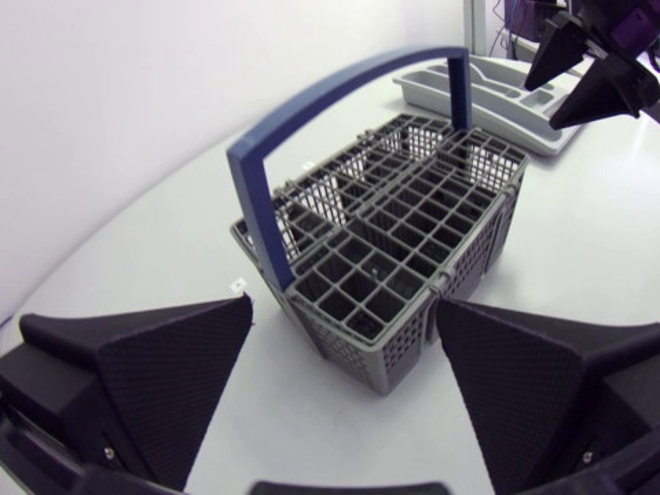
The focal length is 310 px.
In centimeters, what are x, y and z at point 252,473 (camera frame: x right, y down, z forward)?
(-6.8, 19.2, 20.8)

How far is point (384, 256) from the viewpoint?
18.1 cm

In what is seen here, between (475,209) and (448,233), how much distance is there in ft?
0.105

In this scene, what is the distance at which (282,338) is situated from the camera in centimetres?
29.4

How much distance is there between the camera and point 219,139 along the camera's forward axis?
25.24 inches

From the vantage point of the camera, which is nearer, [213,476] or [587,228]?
[213,476]

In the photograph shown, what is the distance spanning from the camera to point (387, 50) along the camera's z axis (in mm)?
853

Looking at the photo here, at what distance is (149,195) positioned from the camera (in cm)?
54.5

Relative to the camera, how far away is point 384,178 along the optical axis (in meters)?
0.240

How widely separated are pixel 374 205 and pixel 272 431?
0.206 m

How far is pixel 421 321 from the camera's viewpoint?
176mm

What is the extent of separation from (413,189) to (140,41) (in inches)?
22.45

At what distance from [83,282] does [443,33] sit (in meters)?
1.418

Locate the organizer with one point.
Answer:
(473,90)

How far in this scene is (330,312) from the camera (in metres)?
0.174

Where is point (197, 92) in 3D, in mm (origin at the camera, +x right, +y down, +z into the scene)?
(-282, -315, 550)

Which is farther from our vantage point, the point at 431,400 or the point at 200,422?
the point at 431,400

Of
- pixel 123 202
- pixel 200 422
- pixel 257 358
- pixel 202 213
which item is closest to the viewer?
pixel 200 422
